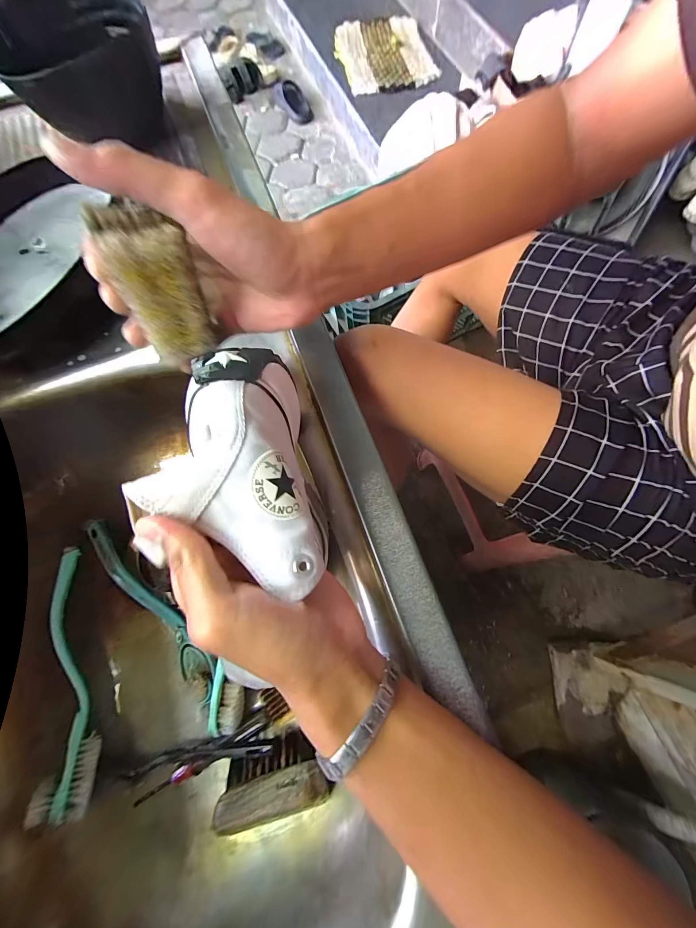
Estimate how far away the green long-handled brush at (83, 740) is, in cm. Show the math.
Edge pixels: (80, 550), (48, 826)
Actual span across the line of sight ≈ 27.1 cm
Apparent span = √((80 - 48)² + (826 - 550)²) = 278 px
Focal length ≈ 320 px
Distance from the camera = focal length · actual span / apparent span = 320 · 27.1 / 278 = 31.2 cm
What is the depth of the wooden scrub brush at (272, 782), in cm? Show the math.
Edge pixels: (211, 824), (318, 765)
Actual span across the line of sight ≈ 10.6 cm
Apparent span = √((318 - 211)² + (824 - 765)²) = 122 px
Distance from the camera = focal length · actual span / apparent span = 320 · 10.6 / 122 = 27.8 cm
